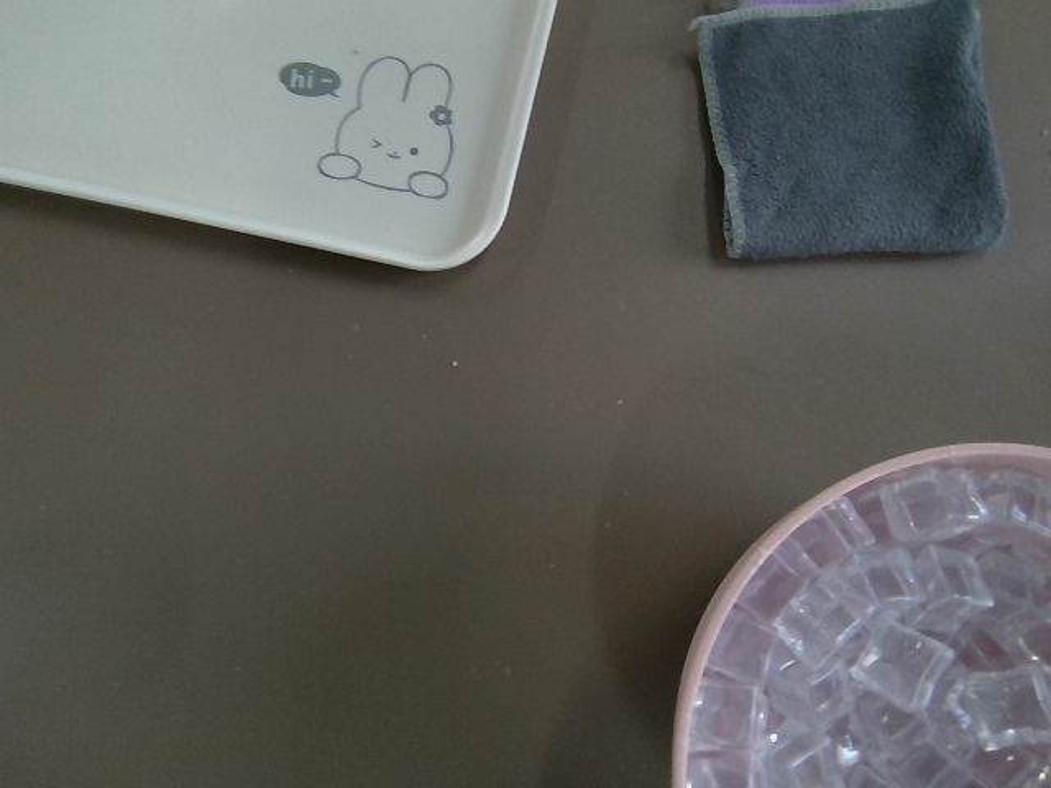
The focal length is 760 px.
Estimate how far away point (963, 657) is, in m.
0.271
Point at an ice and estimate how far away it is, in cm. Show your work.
Position in the image: (899, 665)
Edges: (885, 696), (919, 632)
Span in the image = sqrt((919 - 885)^2 + (696 - 632)^2) = 72 px
Real span ≈ 2.6 cm
Depth = focal length * real span / span in the image = 760 * 2.6 / 72 = 27.4 cm
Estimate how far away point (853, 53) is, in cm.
34.7
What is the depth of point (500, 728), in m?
0.319
